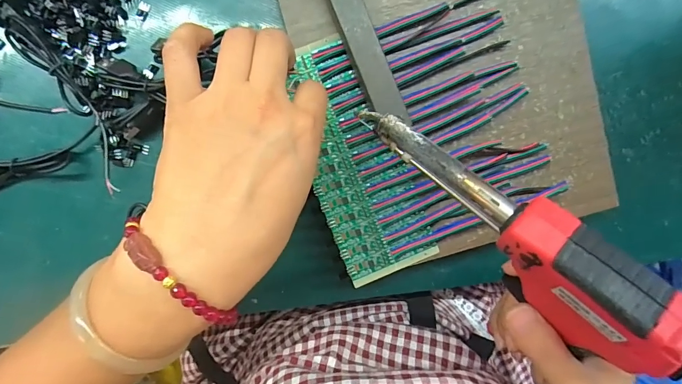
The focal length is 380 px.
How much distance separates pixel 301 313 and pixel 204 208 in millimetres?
226

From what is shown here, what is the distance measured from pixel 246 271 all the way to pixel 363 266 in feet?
0.371

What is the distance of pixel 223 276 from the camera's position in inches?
6.39

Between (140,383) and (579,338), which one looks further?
(140,383)

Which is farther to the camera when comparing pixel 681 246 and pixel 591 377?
pixel 681 246

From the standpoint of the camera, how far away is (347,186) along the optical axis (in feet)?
0.858

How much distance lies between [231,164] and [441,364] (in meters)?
0.225

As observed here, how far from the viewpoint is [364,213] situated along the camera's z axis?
0.865ft

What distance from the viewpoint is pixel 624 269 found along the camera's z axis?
161 millimetres

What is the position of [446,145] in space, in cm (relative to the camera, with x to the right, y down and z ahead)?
(7.4, -3.3, 26.5)

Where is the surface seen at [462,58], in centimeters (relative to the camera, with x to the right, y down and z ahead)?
(8.4, -9.3, 26.3)

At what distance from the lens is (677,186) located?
0.322m

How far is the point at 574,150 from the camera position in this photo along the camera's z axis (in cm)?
27.1

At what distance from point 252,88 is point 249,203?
56mm

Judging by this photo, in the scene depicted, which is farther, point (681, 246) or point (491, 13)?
point (681, 246)

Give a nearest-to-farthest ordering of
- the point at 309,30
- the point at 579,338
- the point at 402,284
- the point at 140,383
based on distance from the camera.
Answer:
the point at 579,338, the point at 309,30, the point at 402,284, the point at 140,383

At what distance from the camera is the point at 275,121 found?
0.174 meters

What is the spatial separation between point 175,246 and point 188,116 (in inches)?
2.34

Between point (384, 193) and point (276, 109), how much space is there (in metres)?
0.114

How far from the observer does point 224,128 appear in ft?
0.559

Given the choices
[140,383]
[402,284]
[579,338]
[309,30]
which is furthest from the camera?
[140,383]

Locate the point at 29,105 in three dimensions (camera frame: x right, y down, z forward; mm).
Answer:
(-224, -62, 271)

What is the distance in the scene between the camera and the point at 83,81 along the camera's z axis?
0.267 metres
